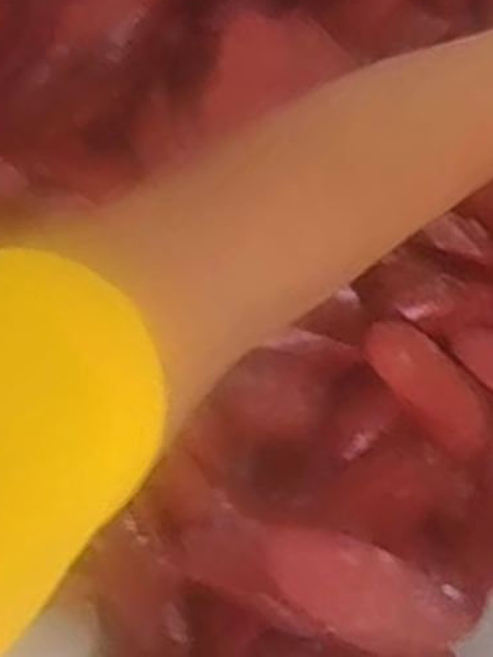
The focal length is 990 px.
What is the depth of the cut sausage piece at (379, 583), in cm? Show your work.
Edges: (262, 537), (462, 637)
Actual span ≈ 8.8 cm
Span in the image = sqrt((462 - 262)^2 + (637 - 537)^2) = 224 px
Distance = focal length * actual span / span in the image = 990 * 8.8 / 224 = 38.9 cm
